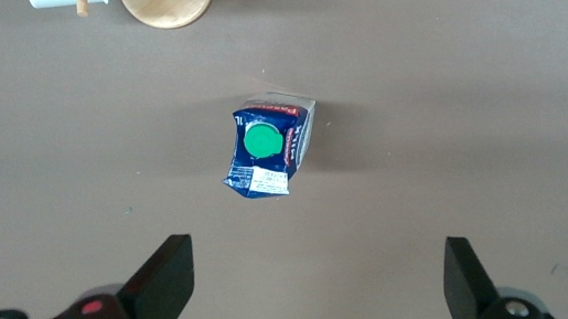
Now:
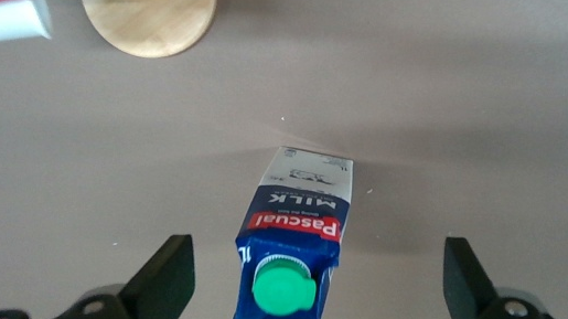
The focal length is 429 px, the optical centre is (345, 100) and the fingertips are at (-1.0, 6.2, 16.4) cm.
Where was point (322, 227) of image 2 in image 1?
[287, 109]
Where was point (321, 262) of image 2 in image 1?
[286, 126]
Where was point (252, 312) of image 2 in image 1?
[244, 156]
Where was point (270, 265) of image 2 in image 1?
[255, 126]
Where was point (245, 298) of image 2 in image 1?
[239, 148]
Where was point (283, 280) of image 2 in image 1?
[263, 134]
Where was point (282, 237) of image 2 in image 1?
[262, 113]
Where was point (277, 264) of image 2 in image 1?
[259, 125]
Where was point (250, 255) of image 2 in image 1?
[242, 121]
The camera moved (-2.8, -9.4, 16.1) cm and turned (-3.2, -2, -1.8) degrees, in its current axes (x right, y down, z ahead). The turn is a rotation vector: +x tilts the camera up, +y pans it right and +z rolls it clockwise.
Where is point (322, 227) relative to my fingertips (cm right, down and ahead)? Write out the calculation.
In image 1: (287, 109)
Lens distortion: small
With the camera's turn undone = (287, 109) rotated by (3.2, 2, 1.8) degrees = (302, 83)
Parallax in y = 83 - 227 = -144 px
Pixels from centre = 83 - 100 = -17 px
Depth = (focal length * move down - pixels from centre * move ahead) / parallax = (429 * (-9.4) - (-17) * 16.1) / (-144) = (-4032.6 - (-273.7)) / (-144) = -3758.9 / (-144) = 26.1 cm
Right of the camera = (x - centre x) * depth / focal length = (322 - 345) * 26.1 / 429 = -1.4 cm
Down from the camera = (y - centre y) * depth / focal length = (227 - 100) * 26.1 / 429 = 7.7 cm
From the fingertips = (right, down, depth) - fingertips = (-1.4, 7.7, 26.1) - (-1.0, 6.2, 16.4) = (-0.4, 1.5, 9.7) cm
Is that point where the fingertips would close? no
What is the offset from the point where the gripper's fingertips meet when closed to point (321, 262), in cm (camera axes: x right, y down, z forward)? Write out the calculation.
In image 1: (286, 126)
Lens distortion: small
With the camera's turn undone = (286, 126) rotated by (3.2, 2, 1.8) degrees = (301, 100)
Parallax in y = 100 - 262 = -162 px
Pixels from centre = 100 - 100 = 0 px
Depth = (focal length * move down - pixels from centre * move ahead) / parallax = (429 * (-9.4) - 0 * 16.1) / (-162) = (-4032.6 - 0) / (-162) = -4032.6 / (-162) = 24.9 cm
Right of the camera = (x - centre x) * depth / focal length = (321 - 345) * 24.9 / 429 = -1.4 cm
Down from the camera = (y - centre y) * depth / focal length = (262 - 100) * 24.9 / 429 = 9.4 cm
From the fingertips = (right, down, depth) - fingertips = (-1.4, 9.4, 24.9) - (-1.0, 6.2, 16.4) = (-0.4, 3.2, 8.5) cm
Is that point where the fingertips would close? no
